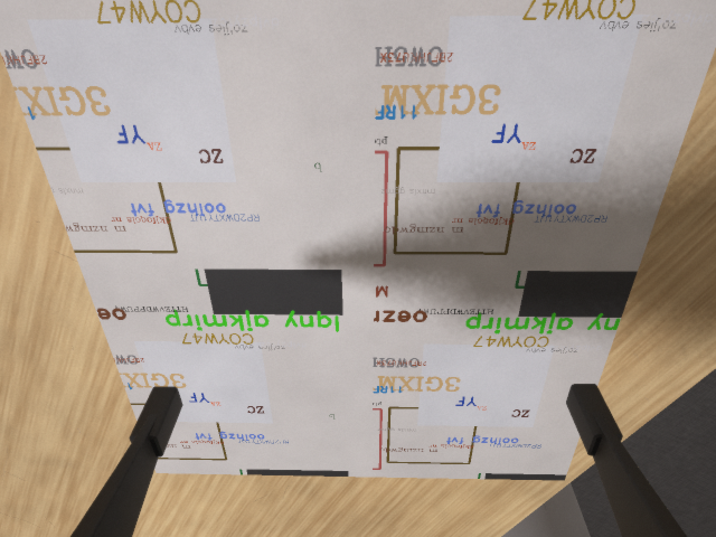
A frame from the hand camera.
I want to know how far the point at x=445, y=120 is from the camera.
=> 15.6 centimeters.
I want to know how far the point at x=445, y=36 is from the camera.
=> 14.3 centimeters.
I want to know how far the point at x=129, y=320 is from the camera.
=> 20.3 centimeters.
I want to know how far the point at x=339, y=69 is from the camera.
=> 14.9 centimeters.
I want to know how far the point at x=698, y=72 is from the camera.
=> 14.6 centimeters.
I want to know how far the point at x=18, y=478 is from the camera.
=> 26.4 centimeters.
